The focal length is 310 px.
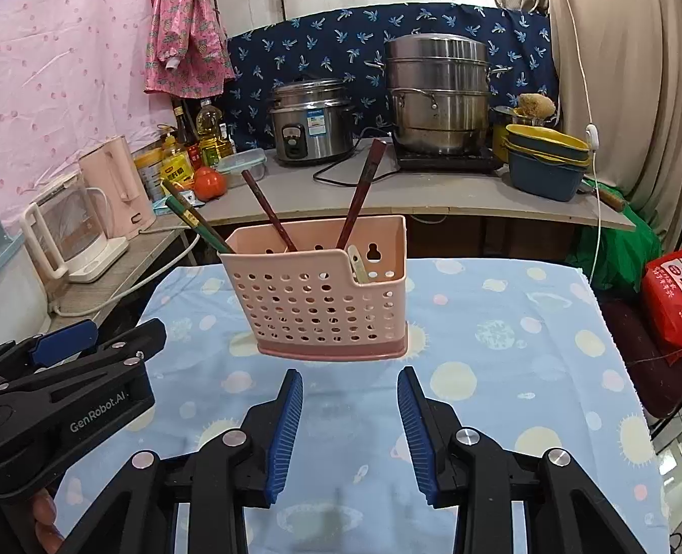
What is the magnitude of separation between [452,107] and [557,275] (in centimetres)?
46.9

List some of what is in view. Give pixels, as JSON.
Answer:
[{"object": "pale utensil handle", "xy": [357, 262]}]

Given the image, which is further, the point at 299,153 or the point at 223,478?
the point at 299,153

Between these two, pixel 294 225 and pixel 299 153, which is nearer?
pixel 294 225

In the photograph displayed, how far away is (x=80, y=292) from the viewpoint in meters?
0.47

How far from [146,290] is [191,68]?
0.89 m

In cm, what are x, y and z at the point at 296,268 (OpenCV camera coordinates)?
(-4.1, -0.8, 28.7)

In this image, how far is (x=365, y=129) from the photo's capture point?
43.12 inches

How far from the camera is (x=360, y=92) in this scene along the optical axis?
0.99 metres

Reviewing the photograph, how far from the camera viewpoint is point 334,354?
0.35m

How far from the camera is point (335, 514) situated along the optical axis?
21.0cm

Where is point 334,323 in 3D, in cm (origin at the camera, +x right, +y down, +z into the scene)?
(-0.6, 4.8, 32.4)

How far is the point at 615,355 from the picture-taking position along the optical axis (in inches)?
11.01

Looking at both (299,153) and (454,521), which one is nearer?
(454,521)

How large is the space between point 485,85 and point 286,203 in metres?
0.58

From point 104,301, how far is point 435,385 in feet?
1.73

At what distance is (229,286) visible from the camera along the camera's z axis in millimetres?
504

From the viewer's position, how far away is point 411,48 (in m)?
0.58
